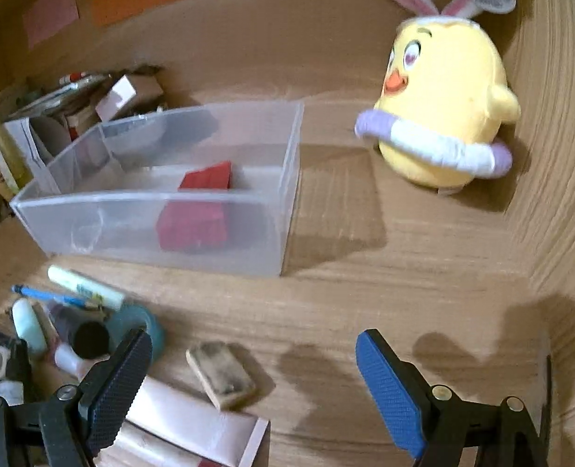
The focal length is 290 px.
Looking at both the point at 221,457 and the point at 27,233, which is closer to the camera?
the point at 221,457

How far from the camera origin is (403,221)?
0.793 feet

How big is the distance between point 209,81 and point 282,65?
0.103 m

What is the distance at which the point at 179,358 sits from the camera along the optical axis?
15.9cm

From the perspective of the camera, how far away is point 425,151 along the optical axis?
0.197 metres

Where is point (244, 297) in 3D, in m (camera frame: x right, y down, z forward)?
(-0.029, 0.043, 0.193)

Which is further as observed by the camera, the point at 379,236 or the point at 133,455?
the point at 379,236

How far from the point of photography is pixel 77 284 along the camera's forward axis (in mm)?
186

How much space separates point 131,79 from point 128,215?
24.8cm

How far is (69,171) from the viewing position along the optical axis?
9.92 inches

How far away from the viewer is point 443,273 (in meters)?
0.198

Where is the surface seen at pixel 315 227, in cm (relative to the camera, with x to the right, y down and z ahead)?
(2.3, -0.5, 24.0)

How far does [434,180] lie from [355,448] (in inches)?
8.71

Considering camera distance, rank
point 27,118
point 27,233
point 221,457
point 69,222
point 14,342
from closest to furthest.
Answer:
point 221,457 → point 14,342 → point 69,222 → point 27,118 → point 27,233

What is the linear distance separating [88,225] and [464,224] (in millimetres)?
328

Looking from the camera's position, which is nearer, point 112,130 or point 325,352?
point 325,352

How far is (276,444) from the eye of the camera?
12.1cm

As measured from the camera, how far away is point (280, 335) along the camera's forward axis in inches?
6.71

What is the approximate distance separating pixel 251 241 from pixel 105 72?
1.298ft

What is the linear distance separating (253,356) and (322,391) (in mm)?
46

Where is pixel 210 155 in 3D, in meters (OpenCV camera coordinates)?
(-0.086, -0.090, 0.314)

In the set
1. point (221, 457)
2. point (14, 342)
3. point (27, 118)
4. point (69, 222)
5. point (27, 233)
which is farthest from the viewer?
point (27, 233)

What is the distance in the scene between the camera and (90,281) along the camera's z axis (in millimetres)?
187
